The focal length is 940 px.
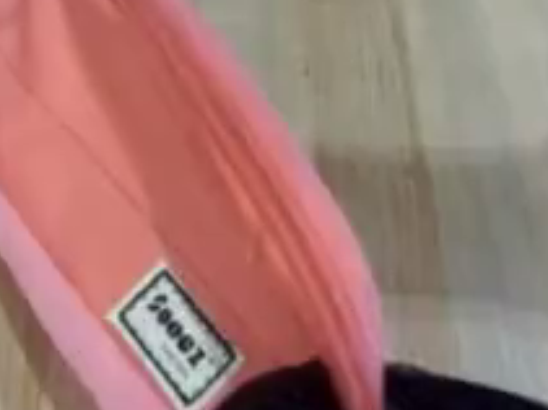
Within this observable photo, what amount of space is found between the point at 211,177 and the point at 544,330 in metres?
0.175

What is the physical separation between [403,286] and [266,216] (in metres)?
0.150

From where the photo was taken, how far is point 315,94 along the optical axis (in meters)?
0.397

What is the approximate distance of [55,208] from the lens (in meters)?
0.232

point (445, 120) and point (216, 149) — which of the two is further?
point (445, 120)

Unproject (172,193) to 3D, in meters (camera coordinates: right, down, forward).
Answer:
(-0.023, -0.003, 0.217)

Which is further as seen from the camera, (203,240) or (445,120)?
(445,120)

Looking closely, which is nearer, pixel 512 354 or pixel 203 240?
pixel 203 240

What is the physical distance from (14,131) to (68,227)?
0.115 feet

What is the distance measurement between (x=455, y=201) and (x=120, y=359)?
193 millimetres

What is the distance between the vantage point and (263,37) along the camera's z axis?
0.414 metres

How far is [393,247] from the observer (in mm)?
352

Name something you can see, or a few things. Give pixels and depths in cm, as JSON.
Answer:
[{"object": "small white label", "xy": [175, 338], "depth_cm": 21.0}]

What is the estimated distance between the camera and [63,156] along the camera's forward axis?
233mm

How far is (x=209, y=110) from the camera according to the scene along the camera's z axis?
0.700 ft

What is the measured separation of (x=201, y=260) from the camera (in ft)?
0.690

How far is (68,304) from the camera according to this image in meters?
0.226

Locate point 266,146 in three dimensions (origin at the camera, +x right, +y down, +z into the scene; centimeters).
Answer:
(-0.2, -1.2, 20.5)
